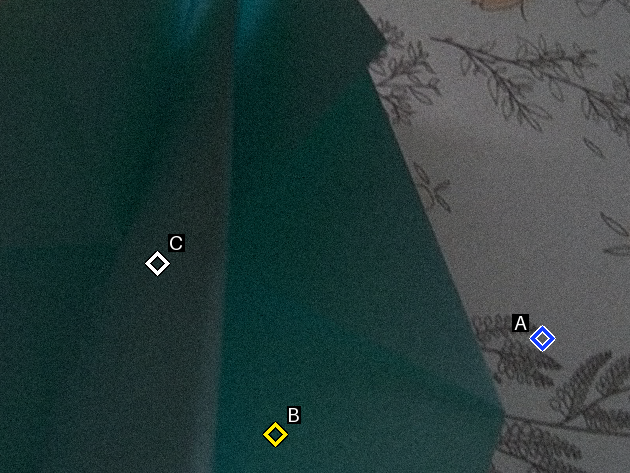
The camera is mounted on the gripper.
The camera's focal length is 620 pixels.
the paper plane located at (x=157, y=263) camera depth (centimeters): 9
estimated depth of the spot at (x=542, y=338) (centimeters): 12
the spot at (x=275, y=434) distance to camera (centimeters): 10
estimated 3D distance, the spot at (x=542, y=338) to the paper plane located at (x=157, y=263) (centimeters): 8
